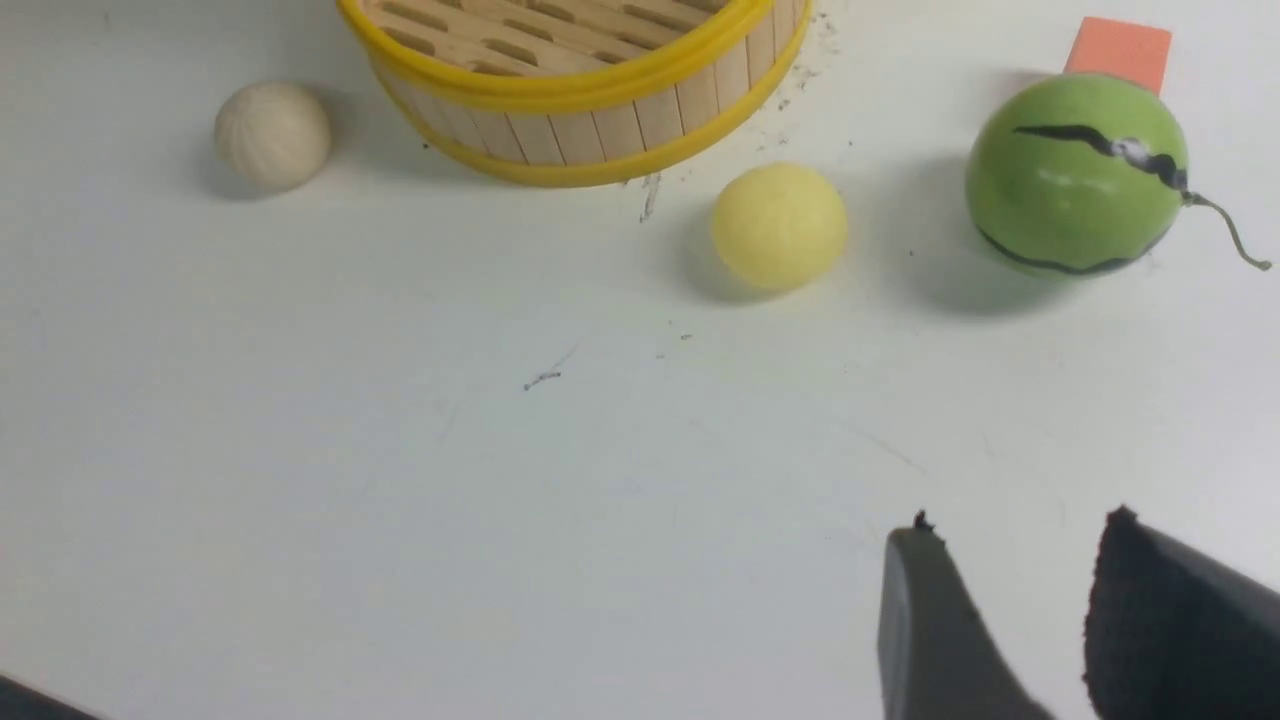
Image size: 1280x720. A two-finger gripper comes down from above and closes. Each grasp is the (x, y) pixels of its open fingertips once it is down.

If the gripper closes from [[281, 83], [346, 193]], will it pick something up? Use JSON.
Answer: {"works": true}

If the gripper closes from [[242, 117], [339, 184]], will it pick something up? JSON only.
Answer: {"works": true}

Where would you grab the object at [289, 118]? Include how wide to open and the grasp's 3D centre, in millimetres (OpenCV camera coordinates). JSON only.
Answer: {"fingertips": [[232, 196], [332, 97]], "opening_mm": 67, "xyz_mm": [-179, -110, 433]}

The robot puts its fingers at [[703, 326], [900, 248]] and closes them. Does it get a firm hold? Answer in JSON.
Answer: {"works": false, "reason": "slips"}

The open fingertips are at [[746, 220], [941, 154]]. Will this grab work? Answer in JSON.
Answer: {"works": false, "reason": "finger_hits_object"}

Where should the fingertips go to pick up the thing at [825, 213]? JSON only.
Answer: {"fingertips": [[689, 247], [872, 238]]}

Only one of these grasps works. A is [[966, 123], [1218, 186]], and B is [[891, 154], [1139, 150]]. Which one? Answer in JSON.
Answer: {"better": "A", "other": "finger_hits_object"}

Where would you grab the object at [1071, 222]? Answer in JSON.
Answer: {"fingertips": [[956, 210], [1191, 157]]}

